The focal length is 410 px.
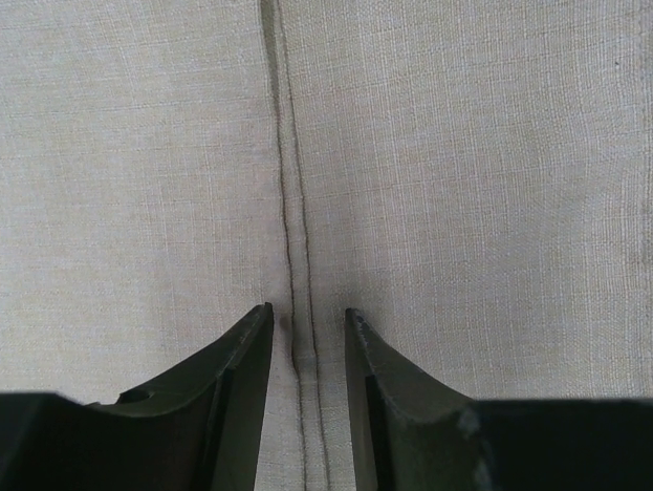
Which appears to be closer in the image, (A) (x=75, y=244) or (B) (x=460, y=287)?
(B) (x=460, y=287)

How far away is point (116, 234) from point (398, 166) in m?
0.11

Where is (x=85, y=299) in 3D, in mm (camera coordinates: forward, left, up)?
(169, 100, -22)

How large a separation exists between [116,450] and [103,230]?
0.14 meters

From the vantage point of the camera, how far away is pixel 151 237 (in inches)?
6.26

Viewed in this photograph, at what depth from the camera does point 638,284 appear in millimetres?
135

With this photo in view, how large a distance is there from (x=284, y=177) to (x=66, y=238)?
0.313ft

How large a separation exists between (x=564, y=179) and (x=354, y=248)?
0.07 meters

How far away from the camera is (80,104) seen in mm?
155

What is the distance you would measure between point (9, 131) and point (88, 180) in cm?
3.8

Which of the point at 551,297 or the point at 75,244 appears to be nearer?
the point at 551,297

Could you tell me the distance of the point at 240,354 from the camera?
9.7 cm

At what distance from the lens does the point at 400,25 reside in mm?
133

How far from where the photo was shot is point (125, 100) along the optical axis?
0.15 m

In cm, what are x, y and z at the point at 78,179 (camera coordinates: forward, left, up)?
(16.1, 9.8, 2.6)

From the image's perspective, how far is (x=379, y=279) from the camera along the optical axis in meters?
0.15

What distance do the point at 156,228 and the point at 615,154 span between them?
16.3 centimetres

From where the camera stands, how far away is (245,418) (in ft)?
0.32

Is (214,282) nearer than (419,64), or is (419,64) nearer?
(419,64)

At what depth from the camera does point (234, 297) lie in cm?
15.8

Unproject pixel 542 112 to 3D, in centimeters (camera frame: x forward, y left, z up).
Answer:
(13.0, -7.0, 4.3)
